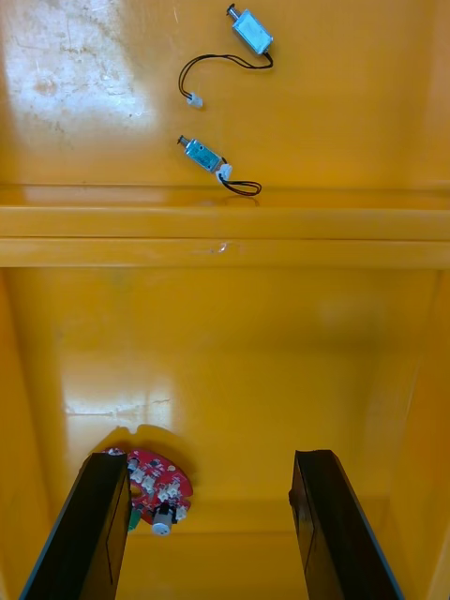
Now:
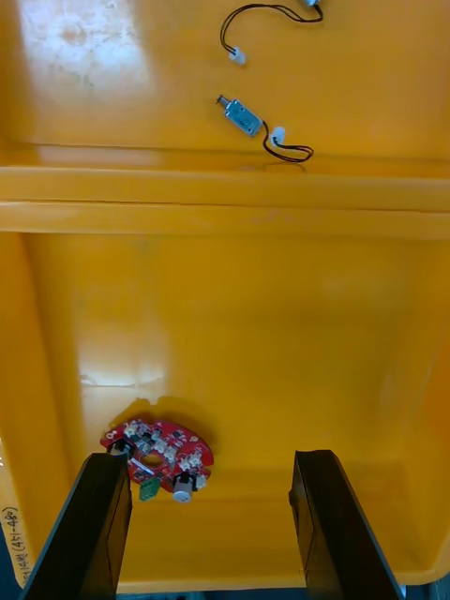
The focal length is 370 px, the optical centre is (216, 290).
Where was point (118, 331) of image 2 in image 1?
[94, 359]
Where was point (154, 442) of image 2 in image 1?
[131, 471]
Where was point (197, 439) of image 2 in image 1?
[174, 468]
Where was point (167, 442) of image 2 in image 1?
[144, 472]
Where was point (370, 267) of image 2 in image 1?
[338, 293]
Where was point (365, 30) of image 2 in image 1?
[313, 74]
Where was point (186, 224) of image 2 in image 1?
[141, 256]
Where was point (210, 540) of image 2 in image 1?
[191, 576]
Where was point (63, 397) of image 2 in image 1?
[43, 426]
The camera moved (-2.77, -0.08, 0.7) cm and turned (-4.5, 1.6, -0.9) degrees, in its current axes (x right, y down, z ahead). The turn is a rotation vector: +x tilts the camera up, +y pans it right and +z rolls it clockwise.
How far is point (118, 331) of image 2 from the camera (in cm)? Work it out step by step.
Same point in image 1: (94, 359)
Lens distortion: small
Without the rotation = (94, 359) rotated by (4.5, -1.6, 0.9) degrees = (83, 328)
Shift in x = 83 − 118 = -35 px
Pixels from centre = 83 − 216 = -133 px
Depth = (focal length × move right − pixels from centre × move ahead) ÷ shift = (370 × (-2.77) − (-133) × 0.7) ÷ (-35) = (-1024.9 − (-93.1)) ÷ (-35) = -931.8 ÷ (-35) = 26.6 cm
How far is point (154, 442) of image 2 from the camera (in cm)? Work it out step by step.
Same point in image 1: (131, 471)
Lens distortion: small
Without the rotation = (131, 471) rotated by (4.5, -1.6, 0.9) degrees = (121, 436)
Shift in x = 121 − 154 = -33 px
Pixels from centre = 121 − 216 = -95 px
Depth = (focal length × move right − pixels from centre × move ahead) ÷ shift = (370 × (-2.77) − (-95) × 0.7) ÷ (-33) = (-1024.9 − (-66.5)) ÷ (-33) = -958.4 ÷ (-33) = 29.0 cm
